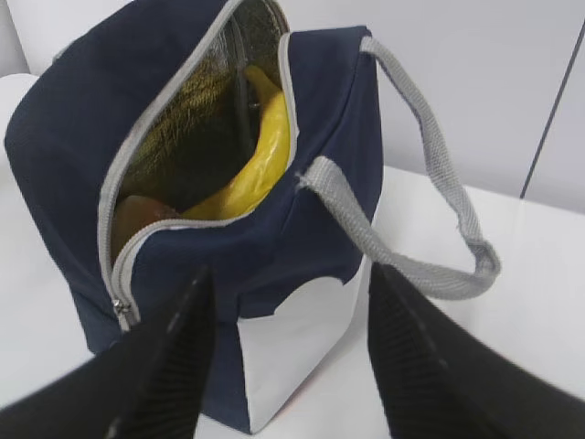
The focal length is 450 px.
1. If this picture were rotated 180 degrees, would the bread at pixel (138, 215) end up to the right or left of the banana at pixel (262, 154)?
right
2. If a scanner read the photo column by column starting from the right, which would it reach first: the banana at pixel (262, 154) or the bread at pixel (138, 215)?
the banana
